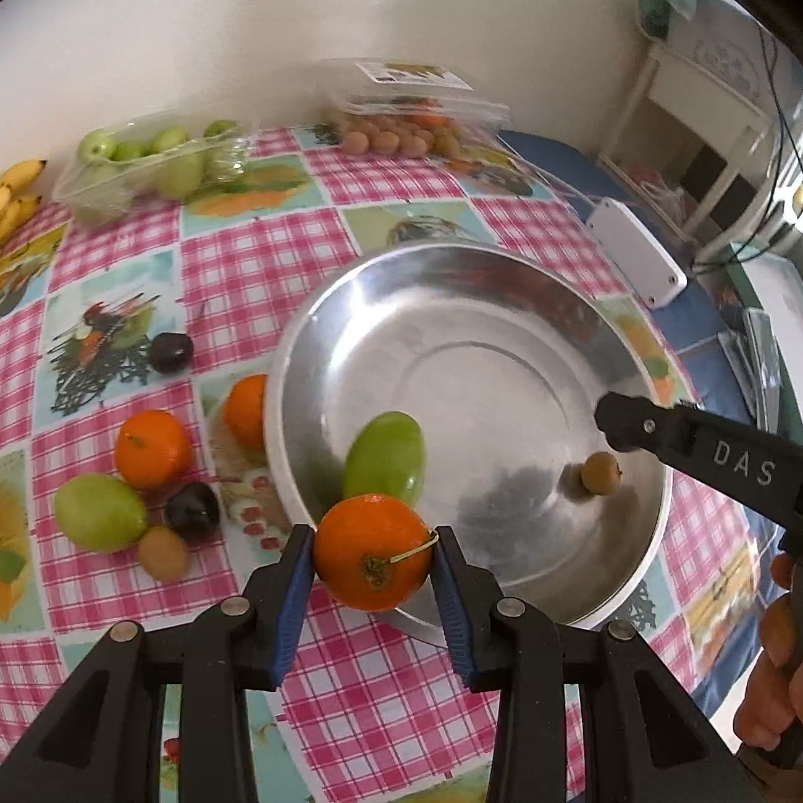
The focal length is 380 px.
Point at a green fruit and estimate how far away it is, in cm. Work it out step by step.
Location: (386, 458)
Edge pixels: (349, 452), (425, 461)
Size in the image = √((425 − 349)² + (461 − 452)²) = 77 px
True size ≈ 3.4 cm
Distance = focal length × true size ÷ size in the image = 380 × 3.4 ÷ 77 = 16.8 cm
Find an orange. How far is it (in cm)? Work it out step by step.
Location: (373, 528)
Edge pixels: (326, 585), (418, 515)
Size in the image = √((418 − 326)² + (585 − 515)²) = 116 px
True size ≈ 3.4 cm
Distance = focal length × true size ÷ size in the image = 380 × 3.4 ÷ 116 = 11.1 cm
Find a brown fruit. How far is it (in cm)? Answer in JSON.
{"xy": [600, 472], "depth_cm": 18.8}
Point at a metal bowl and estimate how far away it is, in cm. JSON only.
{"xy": [462, 335], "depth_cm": 23.1}
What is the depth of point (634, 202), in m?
0.378
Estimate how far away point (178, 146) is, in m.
0.212
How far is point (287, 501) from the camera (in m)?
0.151
